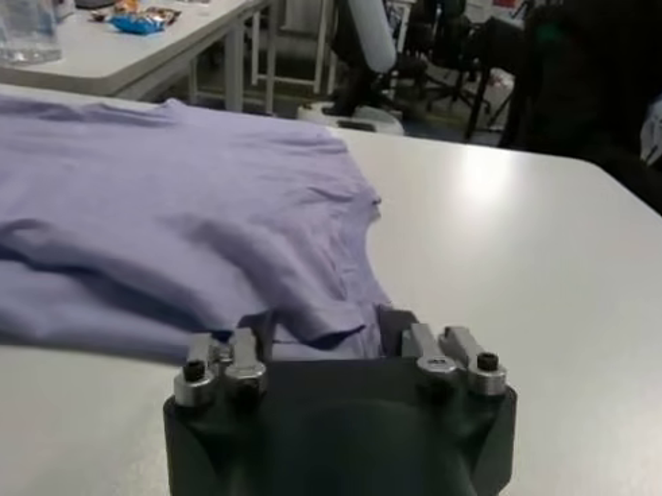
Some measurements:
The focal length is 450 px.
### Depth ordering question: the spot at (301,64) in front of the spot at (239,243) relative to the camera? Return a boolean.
false

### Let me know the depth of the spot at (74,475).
15.6cm

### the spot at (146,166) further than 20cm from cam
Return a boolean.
true

